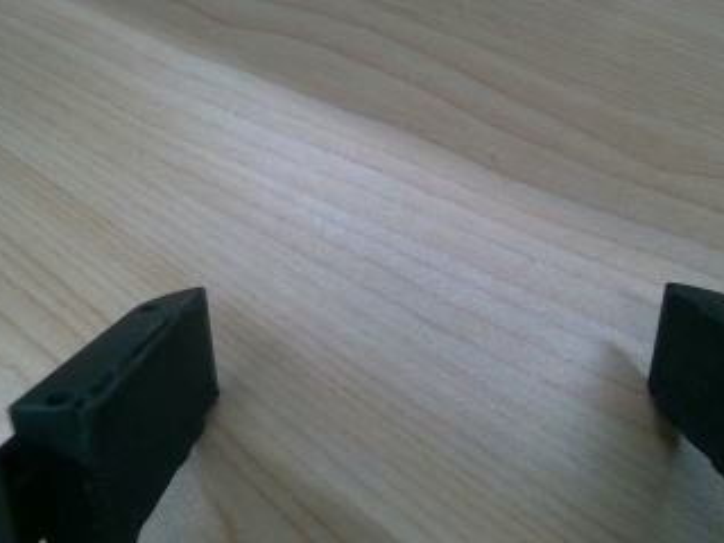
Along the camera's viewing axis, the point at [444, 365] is 10 centimetres out.
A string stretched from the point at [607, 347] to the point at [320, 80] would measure 10 centimetres.
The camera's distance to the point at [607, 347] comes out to 10 centimetres.
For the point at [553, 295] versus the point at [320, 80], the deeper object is the point at [320, 80].
